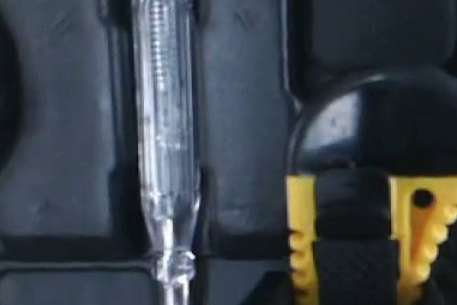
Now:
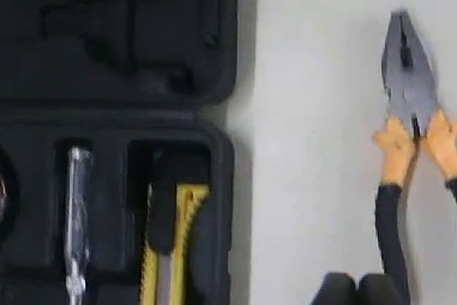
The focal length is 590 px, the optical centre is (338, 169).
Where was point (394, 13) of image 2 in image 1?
out of view
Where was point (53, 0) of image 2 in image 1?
out of view
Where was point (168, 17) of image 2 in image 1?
out of view
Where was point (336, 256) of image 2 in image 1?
out of view
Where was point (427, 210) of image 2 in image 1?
out of view
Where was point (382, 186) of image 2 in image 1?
out of view
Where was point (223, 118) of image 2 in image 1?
out of view
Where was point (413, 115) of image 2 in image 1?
out of view
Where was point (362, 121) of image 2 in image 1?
out of view
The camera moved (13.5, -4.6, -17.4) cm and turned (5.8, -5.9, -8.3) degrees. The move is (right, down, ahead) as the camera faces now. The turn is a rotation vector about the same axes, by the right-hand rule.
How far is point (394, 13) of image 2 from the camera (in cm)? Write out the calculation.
Match in image 1: out of view, so can't triangulate
Depth by eye ≈ 30.7 cm
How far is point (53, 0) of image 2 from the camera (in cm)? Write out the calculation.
Match in image 1: out of view, so can't triangulate
Depth by eye ≈ 32.3 cm
